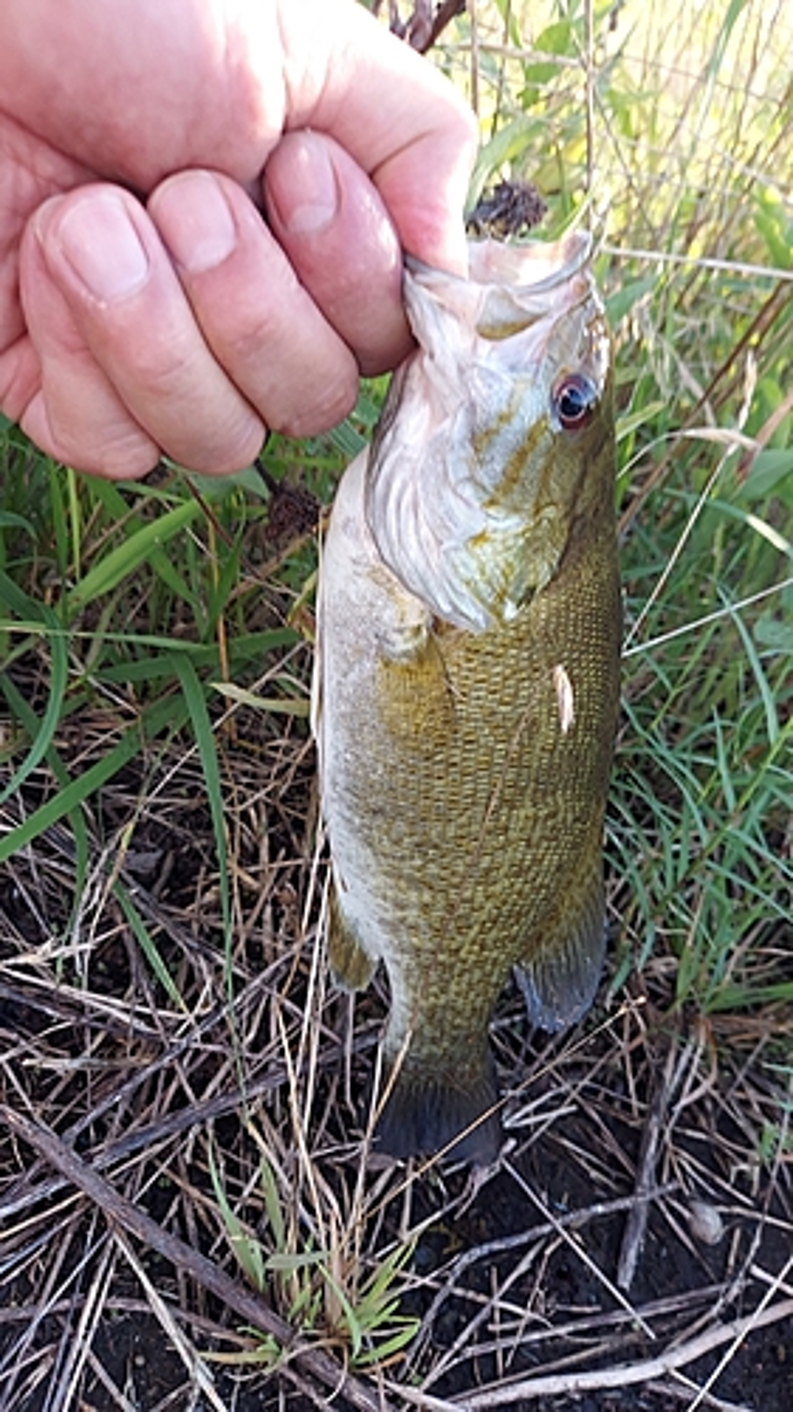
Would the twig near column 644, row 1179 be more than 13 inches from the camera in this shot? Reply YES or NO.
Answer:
YES.
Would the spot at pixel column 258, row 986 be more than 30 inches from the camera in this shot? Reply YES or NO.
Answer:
NO.
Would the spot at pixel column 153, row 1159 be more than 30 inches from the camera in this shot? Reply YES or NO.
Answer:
NO.
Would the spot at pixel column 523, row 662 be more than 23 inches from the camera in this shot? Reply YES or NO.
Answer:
NO.
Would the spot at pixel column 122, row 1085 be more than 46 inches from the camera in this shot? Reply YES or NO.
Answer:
NO.
